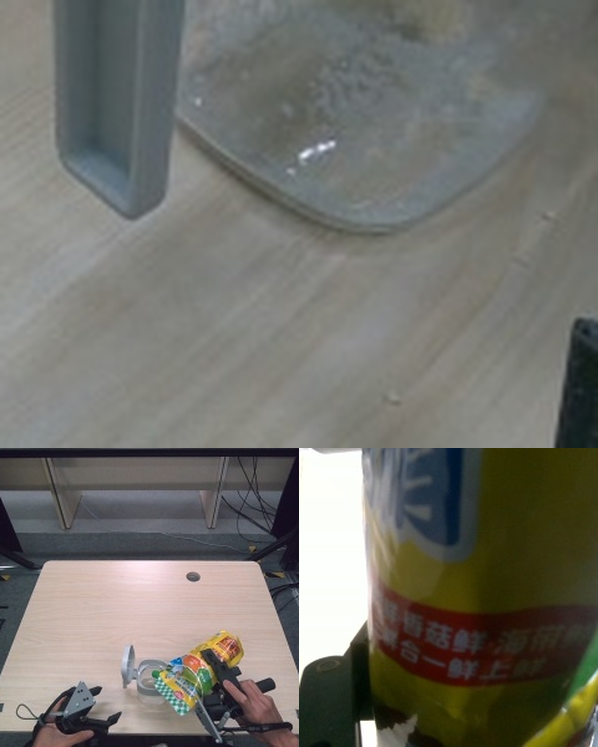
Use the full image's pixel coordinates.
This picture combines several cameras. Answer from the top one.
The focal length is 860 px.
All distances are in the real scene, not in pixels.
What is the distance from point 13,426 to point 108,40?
2.56 inches

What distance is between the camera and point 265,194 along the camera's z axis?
7.20 inches

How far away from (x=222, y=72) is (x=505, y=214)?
67 mm

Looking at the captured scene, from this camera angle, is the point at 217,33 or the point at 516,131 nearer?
the point at 217,33

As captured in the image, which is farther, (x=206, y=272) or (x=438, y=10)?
(x=206, y=272)

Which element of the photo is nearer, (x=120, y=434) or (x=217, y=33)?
(x=120, y=434)

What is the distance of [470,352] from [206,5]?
0.08m

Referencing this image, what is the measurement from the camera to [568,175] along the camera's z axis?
0.658 ft

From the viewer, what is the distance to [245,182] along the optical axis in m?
0.18

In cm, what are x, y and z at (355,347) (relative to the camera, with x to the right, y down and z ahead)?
(1.0, 2.3, 16.0)

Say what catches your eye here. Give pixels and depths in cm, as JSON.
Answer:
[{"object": "jar", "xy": [364, 53], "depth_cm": 14.8}]

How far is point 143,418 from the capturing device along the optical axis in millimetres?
142

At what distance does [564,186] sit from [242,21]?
0.08 meters

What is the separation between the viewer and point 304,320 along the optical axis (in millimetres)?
162

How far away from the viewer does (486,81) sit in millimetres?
165

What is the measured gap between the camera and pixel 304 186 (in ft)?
0.57

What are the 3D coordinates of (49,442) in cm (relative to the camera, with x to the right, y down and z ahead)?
(-4.2, 3.7, 13.6)

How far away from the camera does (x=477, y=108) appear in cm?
17.1
